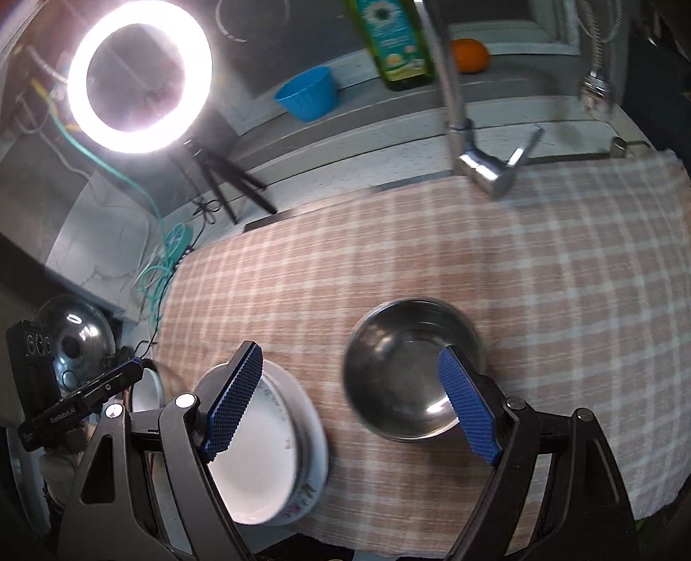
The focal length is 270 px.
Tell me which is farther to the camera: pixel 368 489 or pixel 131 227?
pixel 131 227

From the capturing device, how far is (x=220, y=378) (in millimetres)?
86

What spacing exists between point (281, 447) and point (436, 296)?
8.73 inches

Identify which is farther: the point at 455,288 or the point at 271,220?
the point at 271,220

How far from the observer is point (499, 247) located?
0.242 metres

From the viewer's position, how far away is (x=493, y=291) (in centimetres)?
22.9

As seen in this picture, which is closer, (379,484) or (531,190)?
(379,484)

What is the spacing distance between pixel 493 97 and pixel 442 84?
197 millimetres

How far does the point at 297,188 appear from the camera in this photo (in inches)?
18.83

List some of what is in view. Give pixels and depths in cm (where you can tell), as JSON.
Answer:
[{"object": "plates", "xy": [268, 450], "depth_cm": 24.5}, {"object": "steel lid", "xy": [74, 344]}, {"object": "steel bowl", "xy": [413, 366], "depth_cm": 21.7}]

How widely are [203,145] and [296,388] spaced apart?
0.391 meters

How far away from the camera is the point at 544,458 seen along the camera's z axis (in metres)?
0.147

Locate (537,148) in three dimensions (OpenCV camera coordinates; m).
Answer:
(0.286, -0.195, 0.293)

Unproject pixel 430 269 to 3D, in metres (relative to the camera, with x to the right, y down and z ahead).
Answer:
(0.086, -0.011, 0.267)

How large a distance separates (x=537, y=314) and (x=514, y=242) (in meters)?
0.079

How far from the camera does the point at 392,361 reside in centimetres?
22.4

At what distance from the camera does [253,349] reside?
0.354 feet

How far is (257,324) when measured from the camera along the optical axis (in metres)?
0.335
